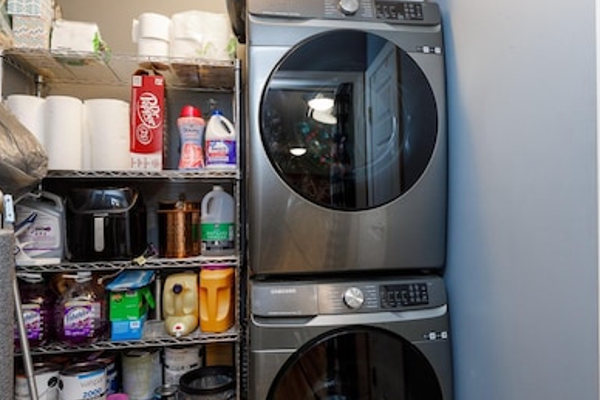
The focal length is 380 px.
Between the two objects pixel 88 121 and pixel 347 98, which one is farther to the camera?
pixel 88 121

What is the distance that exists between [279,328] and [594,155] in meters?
0.92

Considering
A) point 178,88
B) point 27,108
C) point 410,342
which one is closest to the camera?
point 410,342

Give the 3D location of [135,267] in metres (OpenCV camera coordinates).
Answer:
(-0.68, 0.28, 1.62)

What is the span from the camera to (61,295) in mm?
1580

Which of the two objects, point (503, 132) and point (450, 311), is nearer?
point (503, 132)

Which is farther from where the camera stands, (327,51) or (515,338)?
(327,51)

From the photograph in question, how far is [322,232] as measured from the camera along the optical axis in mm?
1208

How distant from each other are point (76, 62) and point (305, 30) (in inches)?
44.3

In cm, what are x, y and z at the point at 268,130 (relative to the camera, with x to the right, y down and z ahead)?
(-10, -22, 120)

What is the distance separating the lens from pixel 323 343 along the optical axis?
1.18m

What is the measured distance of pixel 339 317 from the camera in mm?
1194

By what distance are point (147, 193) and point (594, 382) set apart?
188cm

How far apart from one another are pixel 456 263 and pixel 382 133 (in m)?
0.50

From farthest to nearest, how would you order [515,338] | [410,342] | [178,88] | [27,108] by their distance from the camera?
[178,88]
[27,108]
[410,342]
[515,338]

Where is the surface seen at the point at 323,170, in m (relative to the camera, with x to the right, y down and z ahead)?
(0.08, -0.09, 1.23)

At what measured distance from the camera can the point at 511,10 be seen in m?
1.01

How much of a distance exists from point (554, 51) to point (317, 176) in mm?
696

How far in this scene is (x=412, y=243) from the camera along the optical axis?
125 cm

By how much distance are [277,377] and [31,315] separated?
3.35 feet

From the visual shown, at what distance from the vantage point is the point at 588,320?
2.60 ft

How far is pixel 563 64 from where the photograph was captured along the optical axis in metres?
0.85

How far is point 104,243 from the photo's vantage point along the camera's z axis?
61.5 inches
